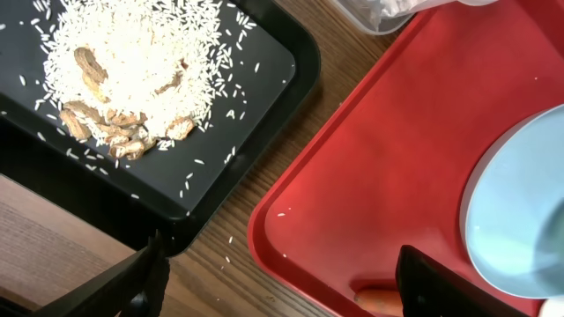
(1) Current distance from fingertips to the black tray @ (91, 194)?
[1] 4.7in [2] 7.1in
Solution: [2] 7.1in
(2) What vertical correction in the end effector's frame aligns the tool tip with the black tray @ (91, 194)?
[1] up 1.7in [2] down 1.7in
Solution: [2] down 1.7in
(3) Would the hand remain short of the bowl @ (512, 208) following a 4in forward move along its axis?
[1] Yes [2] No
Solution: [1] Yes
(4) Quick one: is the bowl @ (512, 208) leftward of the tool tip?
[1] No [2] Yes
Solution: [1] No
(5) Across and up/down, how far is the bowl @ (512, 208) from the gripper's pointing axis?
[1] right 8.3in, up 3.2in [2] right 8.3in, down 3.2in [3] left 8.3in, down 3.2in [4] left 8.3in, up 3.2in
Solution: [2] right 8.3in, down 3.2in
